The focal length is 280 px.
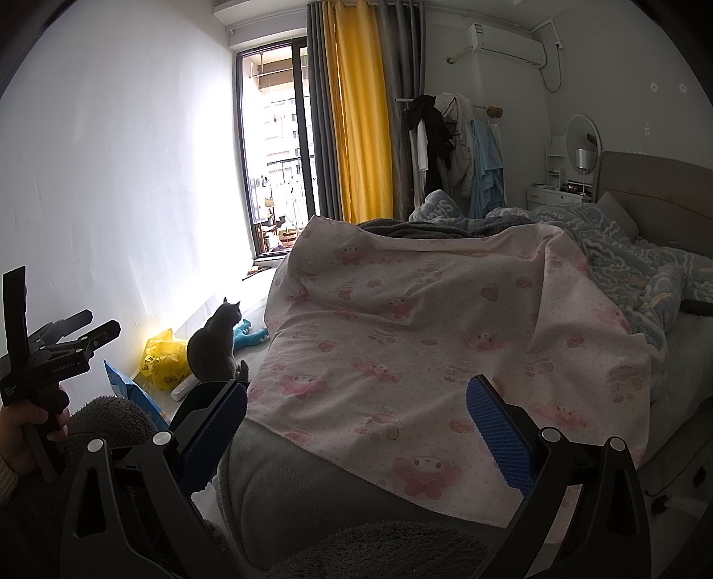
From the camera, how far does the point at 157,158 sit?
1.056 m

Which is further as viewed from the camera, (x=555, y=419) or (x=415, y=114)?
(x=415, y=114)

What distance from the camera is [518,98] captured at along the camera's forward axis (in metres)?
1.690

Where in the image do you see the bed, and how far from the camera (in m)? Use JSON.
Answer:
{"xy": [327, 494], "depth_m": 0.222}

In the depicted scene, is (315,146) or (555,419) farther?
(315,146)

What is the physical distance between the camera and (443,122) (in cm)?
163.4

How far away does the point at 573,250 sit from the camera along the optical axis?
0.344 metres

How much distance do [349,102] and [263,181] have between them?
1289mm

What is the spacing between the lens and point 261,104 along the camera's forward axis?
7.800 feet

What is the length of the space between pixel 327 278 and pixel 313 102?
1891 millimetres

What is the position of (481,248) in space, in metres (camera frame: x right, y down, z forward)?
(0.240, -0.101, 0.484)

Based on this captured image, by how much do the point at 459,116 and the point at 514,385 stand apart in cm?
214.5

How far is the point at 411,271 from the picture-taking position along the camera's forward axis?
501 mm

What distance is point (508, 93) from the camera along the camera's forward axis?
1.684m

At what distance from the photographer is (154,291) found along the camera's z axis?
1131 mm

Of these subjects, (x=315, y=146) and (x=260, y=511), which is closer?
(x=260, y=511)

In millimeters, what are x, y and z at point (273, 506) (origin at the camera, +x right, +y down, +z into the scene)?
(-85, 212, 216)

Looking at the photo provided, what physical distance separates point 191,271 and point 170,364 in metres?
0.737
